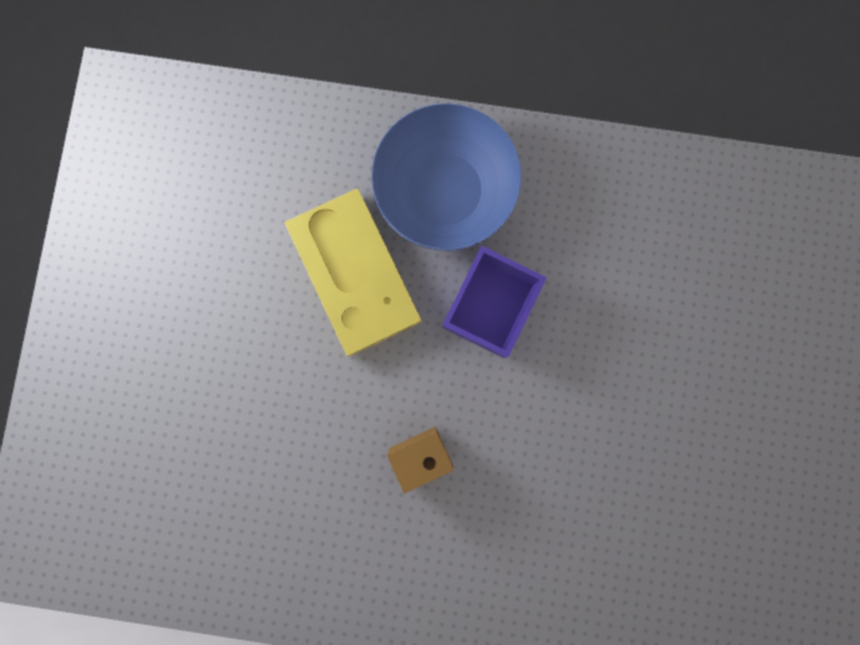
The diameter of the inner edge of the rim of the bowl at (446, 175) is 21.2 cm.
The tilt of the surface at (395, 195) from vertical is 58 degrees.
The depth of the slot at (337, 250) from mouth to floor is 0.8 cm.
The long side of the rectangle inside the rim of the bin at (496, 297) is 11.2 cm.
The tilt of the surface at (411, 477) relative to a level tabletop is 0 degrees.
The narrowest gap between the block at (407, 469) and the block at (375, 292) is 14.9 cm.
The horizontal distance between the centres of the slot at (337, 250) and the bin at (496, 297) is 24.1 cm.
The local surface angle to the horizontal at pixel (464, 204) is 0 degrees.
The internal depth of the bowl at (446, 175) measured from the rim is 5.9 cm.
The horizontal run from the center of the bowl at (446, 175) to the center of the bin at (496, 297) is 19.3 cm.
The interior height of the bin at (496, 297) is 5.6 cm.
